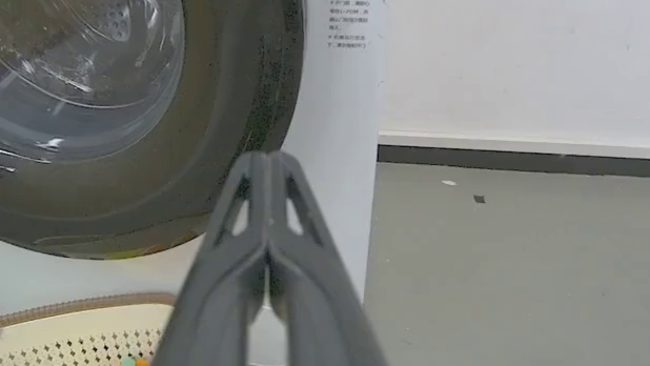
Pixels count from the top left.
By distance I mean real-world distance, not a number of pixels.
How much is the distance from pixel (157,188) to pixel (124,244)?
Somewhere around 8 cm.
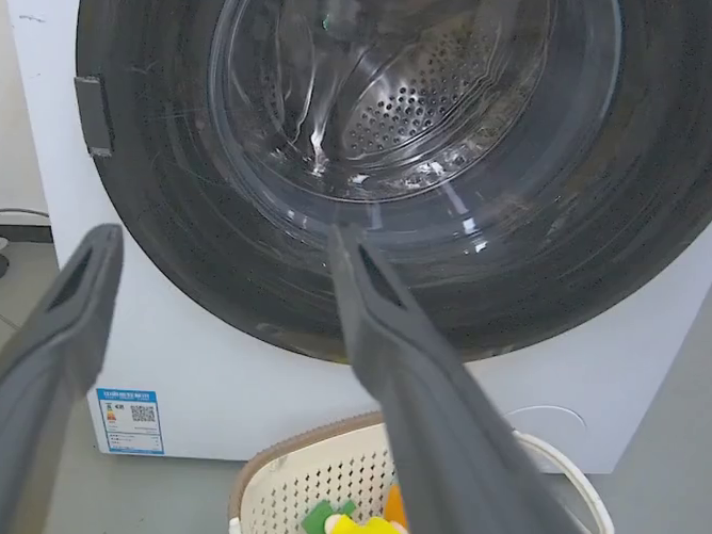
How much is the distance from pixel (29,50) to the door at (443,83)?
Somewhere around 34 cm.
